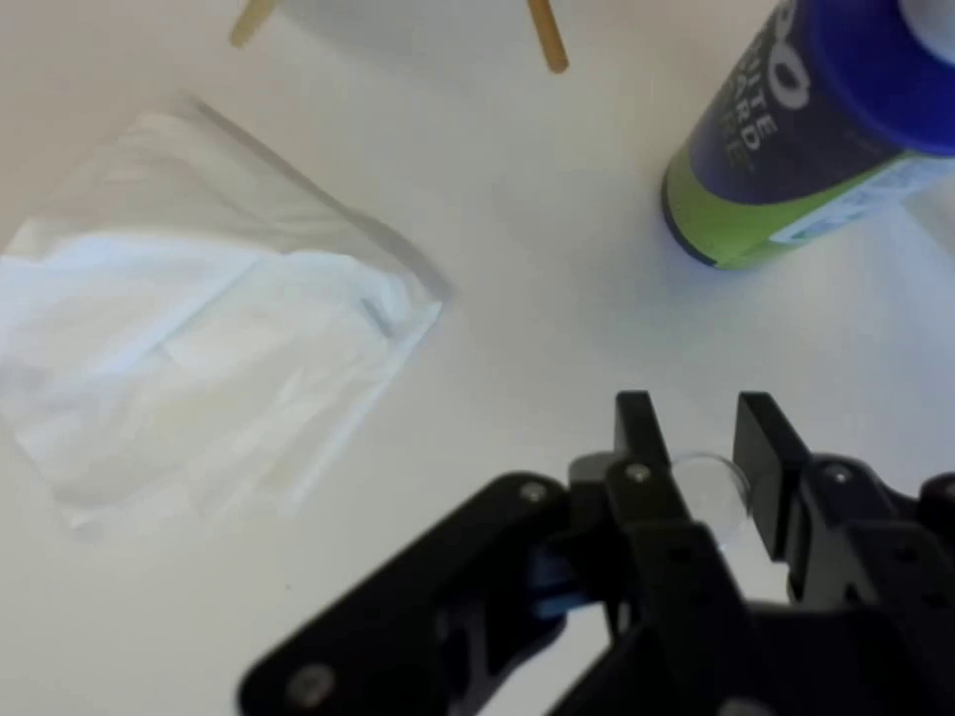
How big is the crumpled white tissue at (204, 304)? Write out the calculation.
Real size: about 13.5 cm
Edges: (58, 506), (300, 173)
Apparent size = sqrt((300 - 58)^2 + (506 - 173)^2) = 412 px
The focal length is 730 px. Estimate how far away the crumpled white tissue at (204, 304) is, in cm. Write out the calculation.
Distance from the camera = focal length * real size / apparent size = 730 * 13.5 / 412 = 23.9 cm
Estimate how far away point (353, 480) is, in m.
0.253
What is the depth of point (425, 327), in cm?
25.0
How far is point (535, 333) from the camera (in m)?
0.258
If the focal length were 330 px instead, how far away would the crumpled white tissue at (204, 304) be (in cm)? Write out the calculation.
Distance from the camera = focal length * real size / apparent size = 330 * 13.5 / 412 = 10.8 cm
